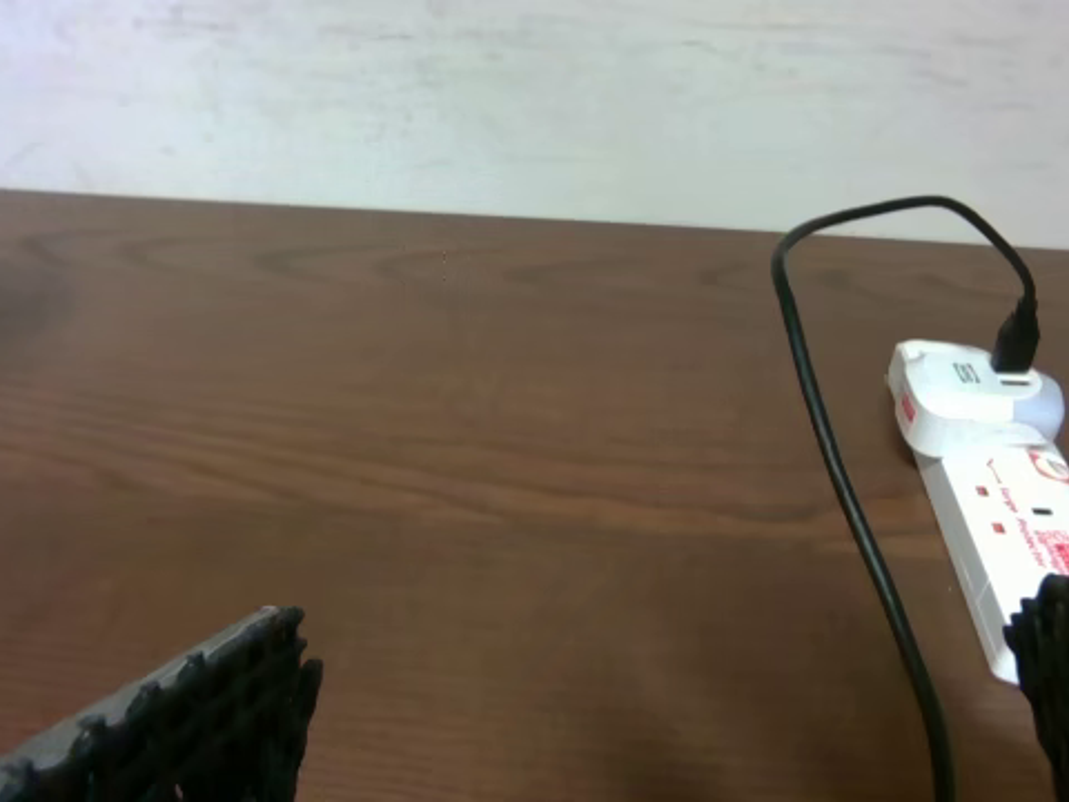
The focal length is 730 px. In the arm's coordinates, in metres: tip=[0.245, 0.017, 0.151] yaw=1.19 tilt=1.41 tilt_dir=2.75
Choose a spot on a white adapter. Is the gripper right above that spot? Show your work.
White adapter: pixel (981, 419)
Where the gripper would land: below the image
Error right in the image ≈ 0.154 m
Error up in the image ≈ 0.201 m
Image right, in the arm's axes = (cos(yaw), sin(yaw)) = (cos(1.19), sin(1.19)) = (0.372, 0.928)
Image up, in the arm's axes = (-sin(yaw), cos(yaw)) = (-0.928, 0.372)
Move = error right × image right + error up × image up = 0.154 × (0.372, 0.928) + 0.201 × (-0.928, 0.372) = (-0.129, 0.218) m
New position = tip + move = (0.245, 0.017) + (-0.129, 0.218) = (0.116, 0.235) m
Length of the move = √((-0.129)² + 0.218²) = 0.253 m
Lined up (within 0.02 m)? 0.253 ≥ 0.02, so no
